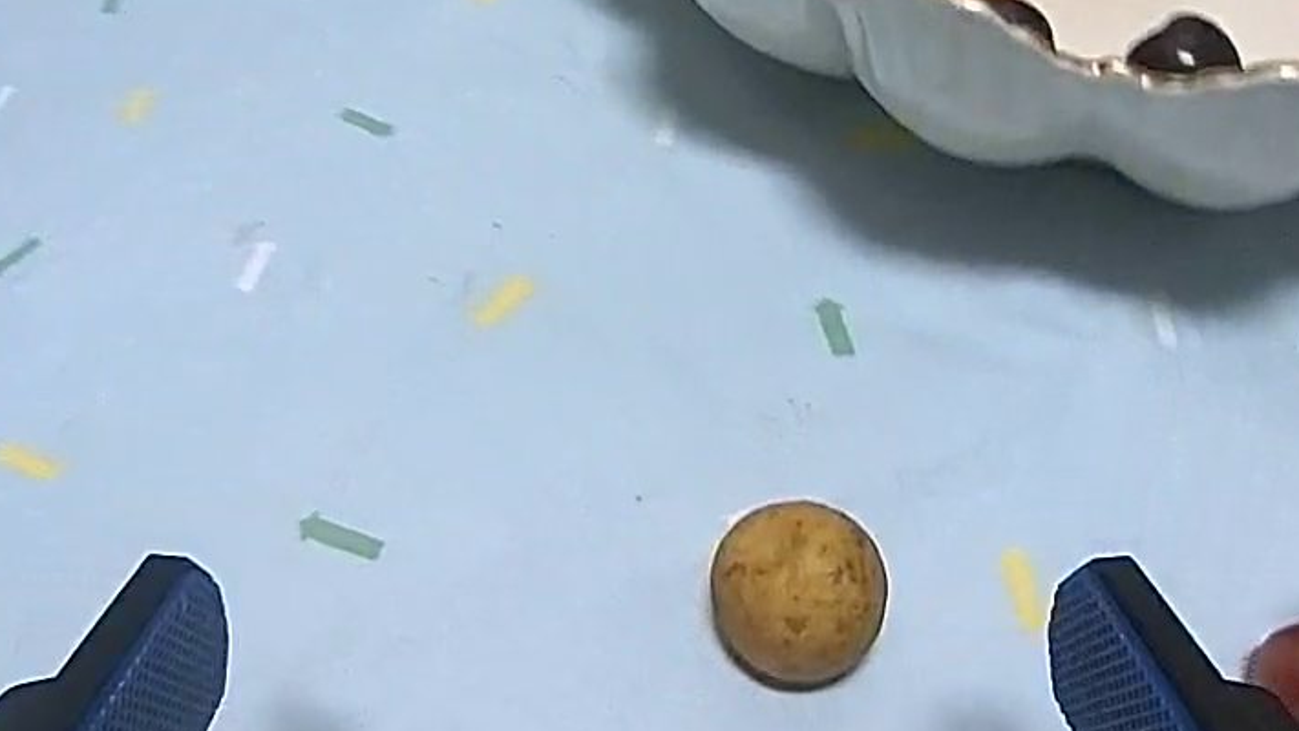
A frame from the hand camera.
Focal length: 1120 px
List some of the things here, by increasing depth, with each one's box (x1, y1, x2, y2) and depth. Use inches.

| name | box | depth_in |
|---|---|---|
| brown round longan | [709, 501, 888, 689] | 5.9 |
| dark blueberry | [1127, 15, 1242, 75] | 8.5 |

